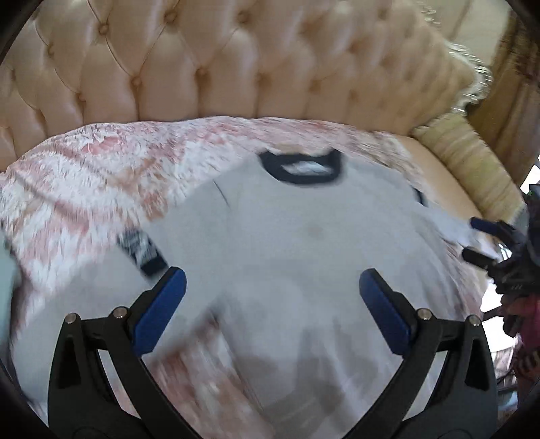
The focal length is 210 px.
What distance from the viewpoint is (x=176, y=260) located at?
0.584ft

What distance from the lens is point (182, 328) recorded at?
5.79 inches

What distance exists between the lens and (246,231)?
20.2 cm

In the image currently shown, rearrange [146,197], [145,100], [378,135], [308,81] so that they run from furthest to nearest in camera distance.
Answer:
[378,135], [308,81], [145,100], [146,197]

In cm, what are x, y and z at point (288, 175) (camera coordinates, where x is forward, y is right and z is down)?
(25.6, 2.1, -4.8)

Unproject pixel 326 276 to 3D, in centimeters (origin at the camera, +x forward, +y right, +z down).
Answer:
(18.9, 5.3, 6.0)

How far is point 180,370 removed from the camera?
0.127 metres

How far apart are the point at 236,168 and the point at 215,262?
12.4 cm

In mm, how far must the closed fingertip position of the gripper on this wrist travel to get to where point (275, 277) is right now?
57

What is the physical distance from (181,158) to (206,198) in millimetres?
102

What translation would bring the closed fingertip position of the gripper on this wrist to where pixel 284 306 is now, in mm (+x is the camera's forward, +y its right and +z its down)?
(41, 11, 46)

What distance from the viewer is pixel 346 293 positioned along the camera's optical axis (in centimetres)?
18.3

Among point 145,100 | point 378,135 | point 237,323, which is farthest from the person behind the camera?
point 378,135

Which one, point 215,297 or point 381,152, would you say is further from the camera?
point 381,152

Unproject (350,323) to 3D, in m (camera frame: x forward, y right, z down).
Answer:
(0.169, 0.075, 0.103)

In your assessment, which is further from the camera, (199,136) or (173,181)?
(199,136)

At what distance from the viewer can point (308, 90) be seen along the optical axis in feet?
1.369

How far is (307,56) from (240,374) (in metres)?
0.527

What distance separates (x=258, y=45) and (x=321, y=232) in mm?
363

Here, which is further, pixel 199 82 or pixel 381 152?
pixel 381 152

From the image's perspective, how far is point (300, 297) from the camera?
0.177 meters

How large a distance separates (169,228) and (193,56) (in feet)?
1.046

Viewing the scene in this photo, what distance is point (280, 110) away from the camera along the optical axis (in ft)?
1.429

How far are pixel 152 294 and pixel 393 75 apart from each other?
685 mm

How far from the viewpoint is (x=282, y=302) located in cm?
17.3

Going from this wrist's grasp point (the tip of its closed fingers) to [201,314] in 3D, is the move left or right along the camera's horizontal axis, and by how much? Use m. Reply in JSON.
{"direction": "left", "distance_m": 0.061}

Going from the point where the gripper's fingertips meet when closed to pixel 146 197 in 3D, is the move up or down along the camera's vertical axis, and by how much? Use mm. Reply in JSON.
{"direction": "up", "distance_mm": 55}
